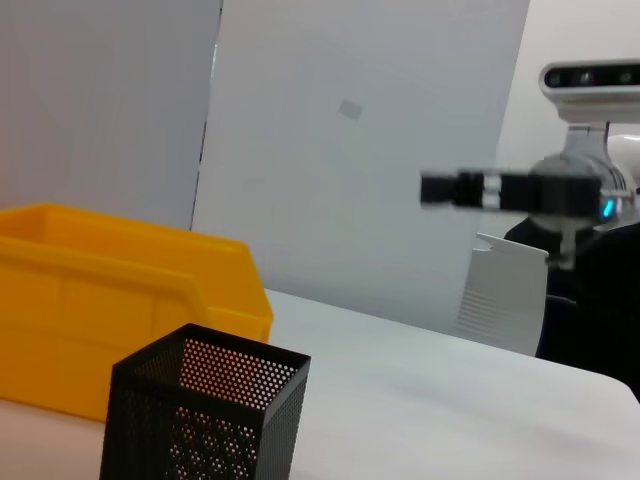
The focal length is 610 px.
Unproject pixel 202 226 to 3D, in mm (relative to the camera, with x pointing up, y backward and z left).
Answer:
(24, -891, 162)

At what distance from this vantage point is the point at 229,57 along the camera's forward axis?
2.780 ft

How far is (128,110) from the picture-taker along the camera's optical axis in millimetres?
683

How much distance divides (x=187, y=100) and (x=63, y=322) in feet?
1.52

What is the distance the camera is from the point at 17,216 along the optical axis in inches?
19.37

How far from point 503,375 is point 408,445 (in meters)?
0.23

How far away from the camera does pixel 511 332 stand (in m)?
1.63

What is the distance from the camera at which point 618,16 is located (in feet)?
6.18

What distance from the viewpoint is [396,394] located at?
0.56 m

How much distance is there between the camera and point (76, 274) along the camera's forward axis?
40.2 centimetres

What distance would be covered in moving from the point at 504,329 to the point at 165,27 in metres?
1.25

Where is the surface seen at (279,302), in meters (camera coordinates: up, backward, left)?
(-0.077, -0.786, 0.044)

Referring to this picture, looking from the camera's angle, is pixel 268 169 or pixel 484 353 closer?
pixel 484 353

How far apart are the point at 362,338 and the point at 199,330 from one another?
15.45 inches

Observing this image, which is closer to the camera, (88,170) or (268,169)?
(88,170)

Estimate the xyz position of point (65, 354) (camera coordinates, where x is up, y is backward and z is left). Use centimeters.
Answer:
(-7.6, -41.7, 16.8)

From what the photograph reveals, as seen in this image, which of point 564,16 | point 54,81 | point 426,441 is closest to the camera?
point 426,441

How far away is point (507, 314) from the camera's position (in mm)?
1625

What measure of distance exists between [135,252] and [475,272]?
1276mm

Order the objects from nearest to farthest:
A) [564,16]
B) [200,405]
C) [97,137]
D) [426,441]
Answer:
[200,405], [426,441], [97,137], [564,16]

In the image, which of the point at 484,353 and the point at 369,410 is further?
the point at 484,353

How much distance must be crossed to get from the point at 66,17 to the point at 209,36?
28.8 cm

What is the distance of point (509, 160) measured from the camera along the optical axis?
2.01 metres
